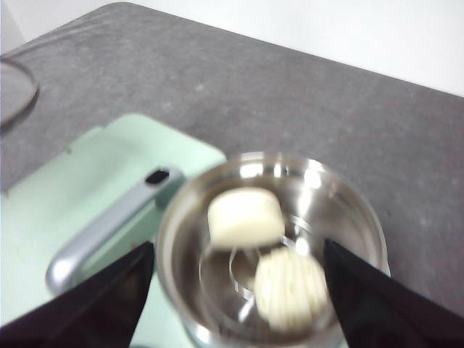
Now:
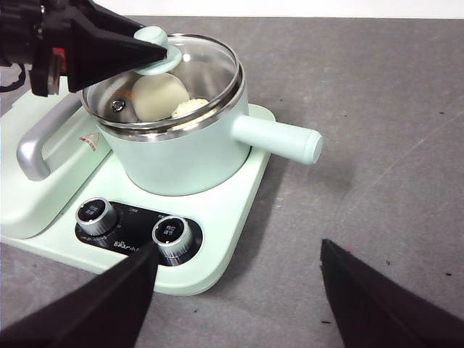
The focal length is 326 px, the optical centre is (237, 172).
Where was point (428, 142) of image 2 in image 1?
out of view
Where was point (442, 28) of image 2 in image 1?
out of view
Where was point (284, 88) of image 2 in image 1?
[395, 195]
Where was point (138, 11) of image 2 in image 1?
[231, 28]
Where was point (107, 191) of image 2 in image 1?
[148, 332]
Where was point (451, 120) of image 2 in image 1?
out of view
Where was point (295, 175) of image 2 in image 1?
out of view
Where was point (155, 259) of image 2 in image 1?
on the gripper
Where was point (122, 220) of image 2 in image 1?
out of view
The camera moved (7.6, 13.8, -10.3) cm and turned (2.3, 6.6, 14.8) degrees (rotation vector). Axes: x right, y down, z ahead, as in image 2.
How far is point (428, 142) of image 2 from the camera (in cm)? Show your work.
Same point in image 1: out of view, so can't triangulate
Estimated depth ~ 41.6 cm
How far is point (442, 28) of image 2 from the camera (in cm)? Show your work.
Same point in image 1: out of view, so can't triangulate
Estimated depth ~ 59.2 cm
